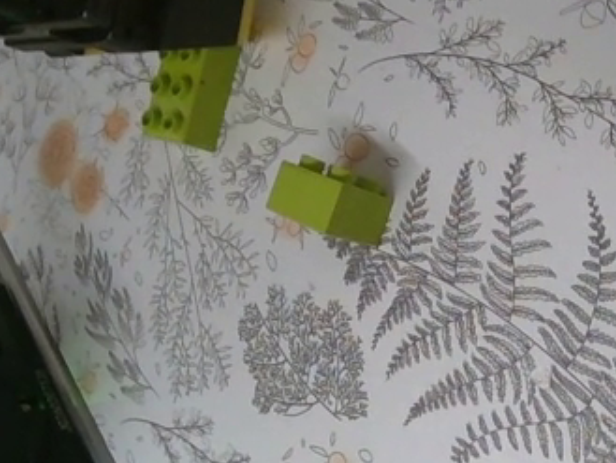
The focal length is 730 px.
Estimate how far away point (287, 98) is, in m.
0.319
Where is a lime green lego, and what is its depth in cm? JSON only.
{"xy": [334, 201], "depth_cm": 25.2}
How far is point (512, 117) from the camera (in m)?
0.254
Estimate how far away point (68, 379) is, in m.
0.380
